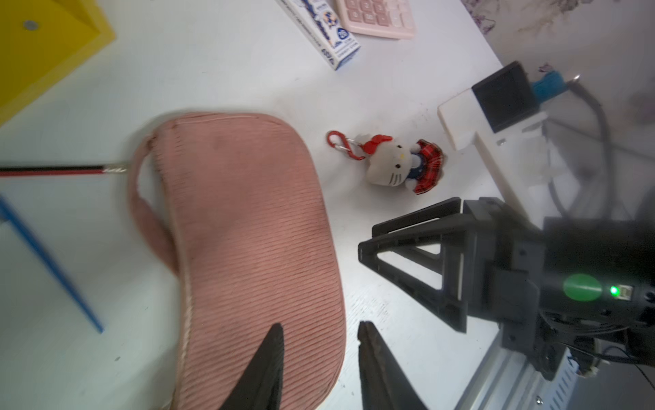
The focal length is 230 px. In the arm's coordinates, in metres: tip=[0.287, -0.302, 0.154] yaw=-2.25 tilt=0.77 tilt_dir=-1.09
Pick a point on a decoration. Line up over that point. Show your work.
Decoration: pixel (391, 165)
Spot straight below the gripper: (275, 293)
Gap right in the image ≈ 0.126 m
Gap up in the image ≈ 0.125 m
Image right, in the arm's axes = (cos(yaw), sin(yaw)) = (cos(-2.25), sin(-2.25)) = (-0.628, -0.778)
Image up, in the arm's axes = (-sin(yaw), cos(yaw)) = (0.778, -0.628)
Move = gap right · image right + gap up · image up = 0.126 · (-0.628, -0.778) + 0.125 · (0.778, -0.628) = (0.018, -0.177) m
Goal = tip + move = (0.287, -0.302) + (0.018, -0.177) = (0.305, -0.479) m
Distance to move = √(0.018² + (-0.177)²) = 0.178 m
Lined up already (within 0.02 m)? 0.178 ≥ 0.02, so no
